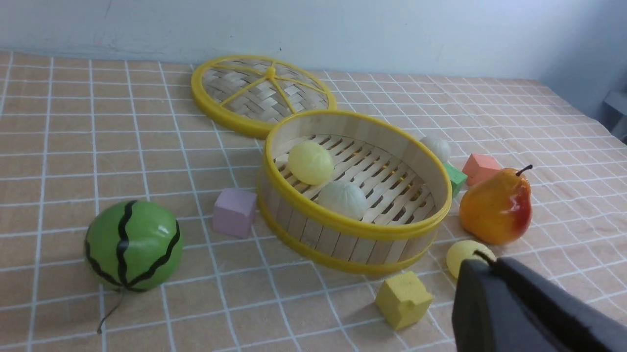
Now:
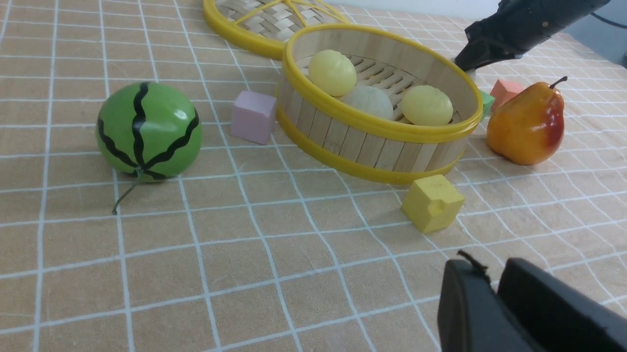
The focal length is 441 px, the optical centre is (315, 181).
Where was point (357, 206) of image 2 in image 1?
[331, 303]
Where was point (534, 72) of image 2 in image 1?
[510, 135]
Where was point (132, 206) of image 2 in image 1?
[117, 317]
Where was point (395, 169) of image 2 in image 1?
[368, 262]
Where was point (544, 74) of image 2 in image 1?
[520, 136]
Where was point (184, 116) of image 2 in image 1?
[165, 233]
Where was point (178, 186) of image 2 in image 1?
[160, 293]
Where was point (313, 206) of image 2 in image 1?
[289, 306]
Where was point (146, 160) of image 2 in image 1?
[129, 280]
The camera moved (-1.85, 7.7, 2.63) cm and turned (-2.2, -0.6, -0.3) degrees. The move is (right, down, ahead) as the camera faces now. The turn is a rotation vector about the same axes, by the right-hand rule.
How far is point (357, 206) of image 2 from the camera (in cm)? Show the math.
Match in image 1: (331, 303)
Lens distortion: small
Without the rotation = (331, 303) rotated by (2.2, 0.6, 0.3) degrees = (335, 285)
Parallax in y = 285 - 206 = 79 px
Pixels from centre = 285 - 181 = 104 px
Depth = (focal length × move down - pixels from centre × move ahead) / parallax = (441 × 7.7 - 104 × 2.63) / 79 = (3395.7 - 273.52) / 79 = 3122.18 / 79 = 39.5 cm
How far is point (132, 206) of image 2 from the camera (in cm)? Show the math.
Match in image 1: (117, 317)
Lens distortion: small
Without the rotation = (117, 317) rotated by (2.2, 0.6, 0.3) degrees = (124, 297)
Parallax in y = 297 - 206 = 91 px
Pixels from centre = 297 - 181 = 116 px
Depth = (focal length × move down - pixels from centre × move ahead) / parallax = (441 × 7.7 - 116 × 2.63) / 91 = (3395.7 - 305.08) / 91 = 3090.62 / 91 = 34.0 cm
